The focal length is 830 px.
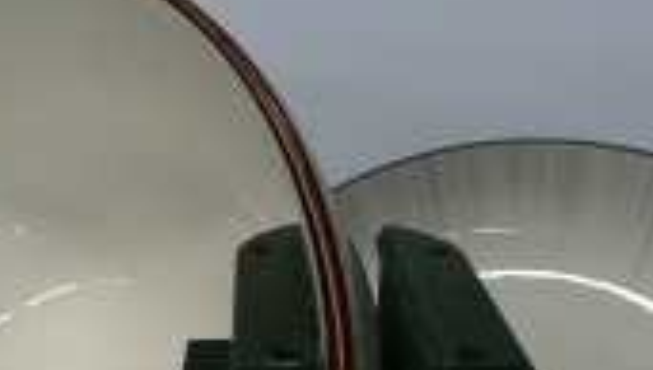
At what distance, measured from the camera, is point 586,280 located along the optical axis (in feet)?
0.694

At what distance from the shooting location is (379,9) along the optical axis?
0.922 feet

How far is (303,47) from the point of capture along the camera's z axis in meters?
0.277

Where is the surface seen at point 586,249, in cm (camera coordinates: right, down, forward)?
(6.5, 1.7, 21.2)

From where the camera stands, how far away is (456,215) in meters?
0.216

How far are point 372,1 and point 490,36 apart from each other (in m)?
0.042

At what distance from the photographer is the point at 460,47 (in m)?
0.267

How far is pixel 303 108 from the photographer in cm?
26.4

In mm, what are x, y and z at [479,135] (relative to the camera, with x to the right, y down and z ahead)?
(44, -14, 248)

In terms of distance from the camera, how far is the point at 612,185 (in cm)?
21.0

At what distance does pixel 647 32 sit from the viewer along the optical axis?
26.0cm

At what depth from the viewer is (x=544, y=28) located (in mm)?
267

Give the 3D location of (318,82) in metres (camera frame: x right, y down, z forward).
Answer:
(-0.003, -0.032, 0.268)
